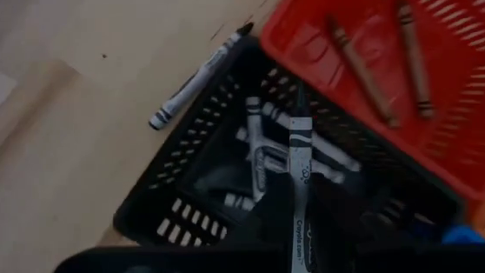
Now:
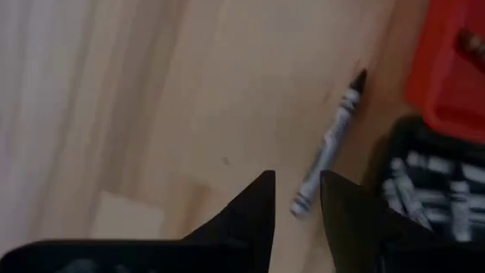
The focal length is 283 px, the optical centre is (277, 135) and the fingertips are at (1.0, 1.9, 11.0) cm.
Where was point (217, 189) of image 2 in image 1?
[89, 78]
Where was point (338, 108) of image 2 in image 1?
[221, 45]
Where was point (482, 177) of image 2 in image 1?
[316, 142]
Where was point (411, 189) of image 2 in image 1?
[259, 129]
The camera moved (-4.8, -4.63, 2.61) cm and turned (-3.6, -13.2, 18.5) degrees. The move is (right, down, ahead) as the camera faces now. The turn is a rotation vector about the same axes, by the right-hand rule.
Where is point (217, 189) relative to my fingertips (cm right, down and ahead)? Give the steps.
Same point in image 1: (89, 78)
Lens distortion: small
Without the rotation = (89, 78) rotated by (3.6, 13.2, -18.5) degrees = (160, 114)
Parallax in y = 114 − 189 = -75 px
Pixels from centre = 114 − 135 = -21 px
Depth = (focal length × move down − pixels from centre × move ahead) ÷ parallax = (283 × (-4.63) − (-21) × 2.61) ÷ (-75) = (-1310.29 − (-54.81)) ÷ (-75) = -1255.48 ÷ (-75) = 16.7 cm
Right of the camera = (x − centre x) × depth ÷ focal length = (217 − 277) × 16.7 ÷ 283 = -3.5 cm
Down from the camera = (y − centre y) × depth ÷ focal length = (189 − 135) × 16.7 ÷ 283 = 3.2 cm
Offset = (right, down, depth) − fingertips = (-3.5, 3.2, 16.7) − (1.0, 1.9, 11.0) = (-4.5, 1.3, 5.7) cm
Between the fingers? no
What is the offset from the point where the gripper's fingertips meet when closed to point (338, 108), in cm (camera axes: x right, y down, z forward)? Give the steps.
Same point in image 1: (221, 45)
Lens distortion: small
Without the rotation = (221, 45) rotated by (3.6, 13.2, -18.5) degrees = (257, 40)
Parallax in x = 257 − 338 = -81 px
Pixels from centre = 257 − 277 = -20 px
Depth = (focal length × move right − pixels from centre × move ahead) ÷ parallax = (283 × (-4.8) − (-20) × 2.61) ÷ (-81) = (-1358.4 − (-52.2)) ÷ (-81) = -1306.2 ÷ (-81) = 16.1 cm
Right of the camera = (x − centre x) × depth ÷ focal length = (338 − 277) × 16.1 ÷ 283 = 3.5 cm
Down from the camera = (y − centre y) × depth ÷ focal length = (108 − 135) × 16.1 ÷ 283 = -1.5 cm
Offset = (right, down, depth) − fingertips = (3.5, -1.5, 16.1) − (1.0, 1.9, 11.0) = (2.5, -3.4, 5.1) cm
Between the fingers? no
